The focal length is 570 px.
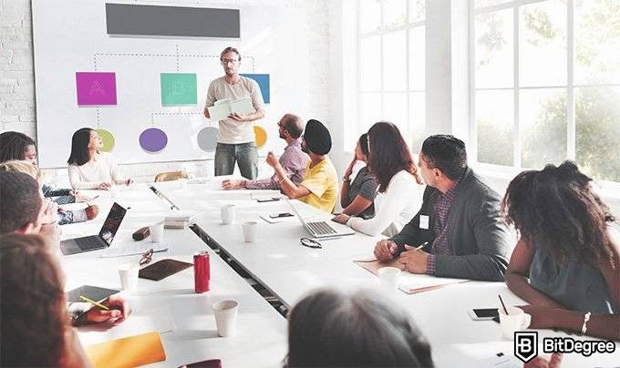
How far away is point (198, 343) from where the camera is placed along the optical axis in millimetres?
1676

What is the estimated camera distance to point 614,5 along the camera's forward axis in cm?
364

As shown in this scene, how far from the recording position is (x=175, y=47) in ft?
20.9

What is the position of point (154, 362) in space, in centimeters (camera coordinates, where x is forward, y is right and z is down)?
(156, -42, 49)

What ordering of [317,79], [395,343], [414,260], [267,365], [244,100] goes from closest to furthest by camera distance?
1. [395,343]
2. [267,365]
3. [414,260]
4. [244,100]
5. [317,79]

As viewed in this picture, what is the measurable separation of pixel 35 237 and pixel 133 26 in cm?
565

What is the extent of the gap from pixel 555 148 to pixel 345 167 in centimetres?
313

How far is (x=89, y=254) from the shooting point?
2.71 m

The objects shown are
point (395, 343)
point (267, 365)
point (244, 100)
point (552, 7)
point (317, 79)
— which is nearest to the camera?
point (395, 343)

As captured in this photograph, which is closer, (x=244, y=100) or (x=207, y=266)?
(x=207, y=266)

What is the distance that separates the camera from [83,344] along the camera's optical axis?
167 centimetres

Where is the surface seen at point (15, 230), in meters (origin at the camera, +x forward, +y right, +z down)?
(1.80, -0.92, 0.14)

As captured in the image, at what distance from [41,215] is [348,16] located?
550 centimetres

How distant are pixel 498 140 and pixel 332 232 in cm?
227

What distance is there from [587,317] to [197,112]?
5.41m

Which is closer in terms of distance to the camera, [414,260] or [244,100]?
[414,260]

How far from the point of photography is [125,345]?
5.39 feet

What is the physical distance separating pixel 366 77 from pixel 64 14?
11.1ft

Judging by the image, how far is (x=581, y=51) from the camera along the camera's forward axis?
3873 mm

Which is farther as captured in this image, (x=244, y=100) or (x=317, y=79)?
(x=317, y=79)

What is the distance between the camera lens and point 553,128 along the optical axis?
4.12 meters

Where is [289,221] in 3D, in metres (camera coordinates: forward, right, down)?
(3.35, -0.12, 0.22)

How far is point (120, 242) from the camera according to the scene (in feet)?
9.56
